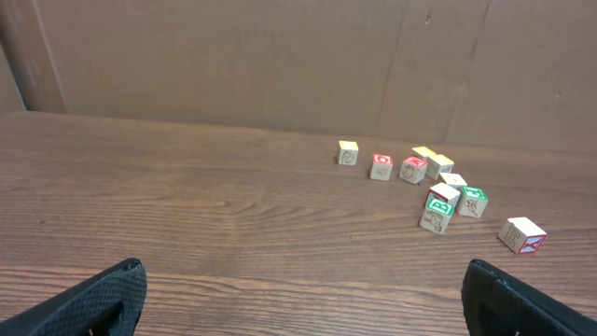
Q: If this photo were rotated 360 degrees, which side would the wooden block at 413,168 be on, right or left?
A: right
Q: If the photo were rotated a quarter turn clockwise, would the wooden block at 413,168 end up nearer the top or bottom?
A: bottom
